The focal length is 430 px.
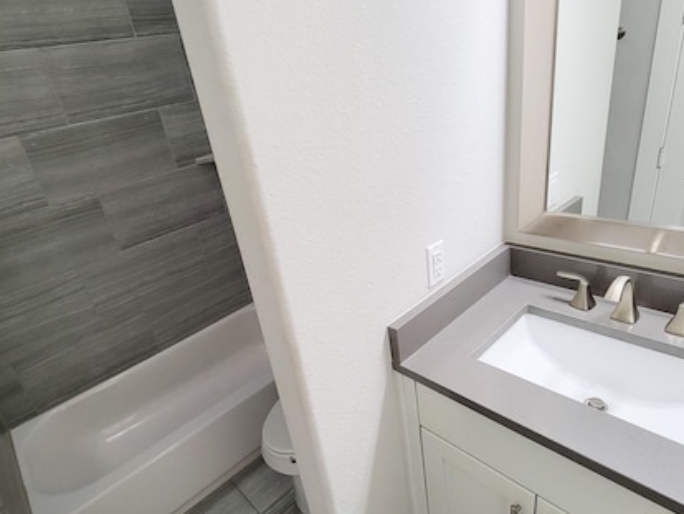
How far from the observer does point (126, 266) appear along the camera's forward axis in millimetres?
1780

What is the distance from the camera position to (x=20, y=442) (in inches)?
60.0

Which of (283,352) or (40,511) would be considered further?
(40,511)

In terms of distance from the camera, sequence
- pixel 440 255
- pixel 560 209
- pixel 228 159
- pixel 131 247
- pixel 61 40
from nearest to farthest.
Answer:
pixel 228 159, pixel 440 255, pixel 560 209, pixel 61 40, pixel 131 247

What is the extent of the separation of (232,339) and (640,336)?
70.3 inches

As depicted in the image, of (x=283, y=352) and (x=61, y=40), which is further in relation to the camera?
(x=61, y=40)

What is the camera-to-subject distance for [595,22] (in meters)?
1.12

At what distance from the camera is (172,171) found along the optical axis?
185 centimetres

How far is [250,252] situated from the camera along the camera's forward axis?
73 cm

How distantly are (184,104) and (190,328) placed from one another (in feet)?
3.41

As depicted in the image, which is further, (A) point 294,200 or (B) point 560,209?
(B) point 560,209

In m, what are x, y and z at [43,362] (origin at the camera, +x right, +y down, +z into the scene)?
(-1.16, 0.41, 1.60)

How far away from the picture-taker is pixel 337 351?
86cm

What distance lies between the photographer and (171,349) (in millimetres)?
1999

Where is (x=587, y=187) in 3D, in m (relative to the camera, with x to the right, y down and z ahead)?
(0.68, -0.19, 1.22)

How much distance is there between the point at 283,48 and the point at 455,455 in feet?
2.98

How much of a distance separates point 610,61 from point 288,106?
95 centimetres

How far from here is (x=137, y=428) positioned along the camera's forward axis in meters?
1.87

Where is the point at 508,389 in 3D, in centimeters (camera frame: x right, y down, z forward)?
(34, 27, 88)

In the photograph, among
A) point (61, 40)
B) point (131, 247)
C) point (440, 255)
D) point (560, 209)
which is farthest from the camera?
point (131, 247)

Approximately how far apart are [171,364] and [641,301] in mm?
1857

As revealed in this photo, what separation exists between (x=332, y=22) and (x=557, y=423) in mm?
794

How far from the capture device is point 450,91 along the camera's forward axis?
37.3 inches
